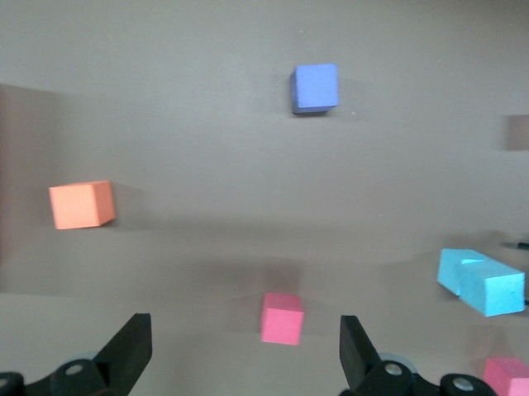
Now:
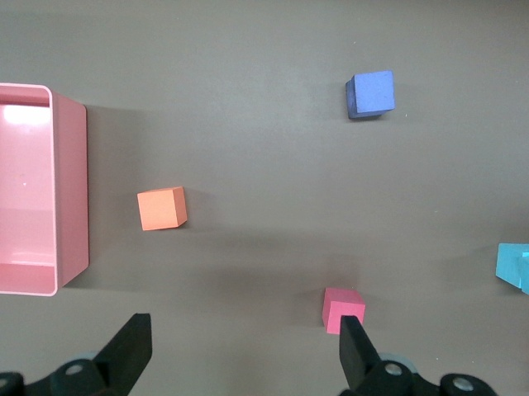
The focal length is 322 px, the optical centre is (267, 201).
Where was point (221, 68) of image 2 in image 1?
[153, 51]
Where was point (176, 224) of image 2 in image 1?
[97, 223]
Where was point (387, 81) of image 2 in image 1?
[330, 75]
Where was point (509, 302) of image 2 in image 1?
[449, 307]
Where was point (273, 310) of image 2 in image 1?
[208, 316]
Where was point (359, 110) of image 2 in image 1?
[301, 105]
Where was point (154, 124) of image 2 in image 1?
[77, 109]
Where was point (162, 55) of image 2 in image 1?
[85, 31]
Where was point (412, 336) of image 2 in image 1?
hidden
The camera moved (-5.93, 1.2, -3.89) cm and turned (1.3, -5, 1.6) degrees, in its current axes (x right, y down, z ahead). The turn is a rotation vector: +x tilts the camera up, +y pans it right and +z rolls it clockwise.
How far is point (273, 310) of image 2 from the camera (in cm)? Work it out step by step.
Match in image 1: (208, 316)
Lens distortion: small
Without the rotation = (208, 316) rotated by (-1.3, 5, -1.6) degrees = (240, 324)
Parallax in x = 240 - 273 = -33 px
Pixels from centre = 240 - 267 = -27 px
Depth = (focal length * move right - pixels from centre * move ahead) / parallax = (322 * (-5.93) - (-27) * (-3.89)) / (-33) = (-1909.46 - 105.03) / (-33) = -2014.49 / (-33) = 61.0 cm
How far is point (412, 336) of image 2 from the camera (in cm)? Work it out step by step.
Match in image 1: hidden, so can't triangulate
Estimated depth ≈ 60.2 cm
